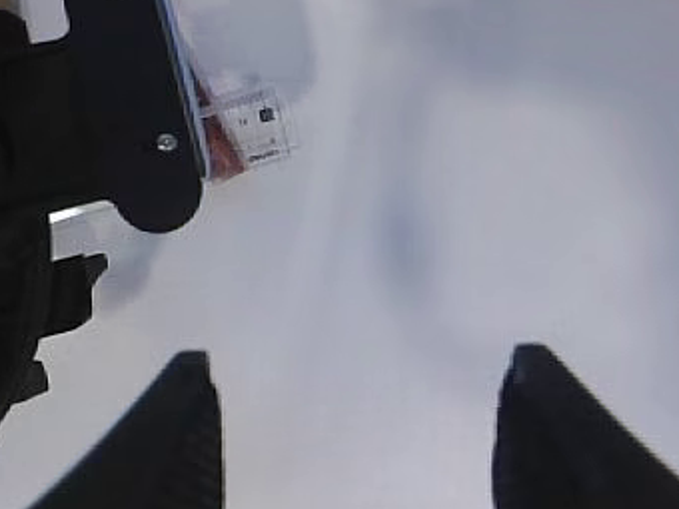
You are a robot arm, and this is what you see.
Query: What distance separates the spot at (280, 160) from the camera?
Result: 394 millimetres
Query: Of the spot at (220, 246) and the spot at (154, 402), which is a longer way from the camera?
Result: the spot at (220, 246)
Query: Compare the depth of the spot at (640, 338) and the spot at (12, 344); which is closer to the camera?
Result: the spot at (12, 344)
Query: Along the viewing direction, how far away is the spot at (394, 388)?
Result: 387 millimetres
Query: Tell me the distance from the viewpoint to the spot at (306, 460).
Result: 396 millimetres
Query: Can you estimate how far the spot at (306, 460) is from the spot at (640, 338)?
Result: 137 millimetres
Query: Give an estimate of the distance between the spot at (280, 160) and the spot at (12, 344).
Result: 148 millimetres
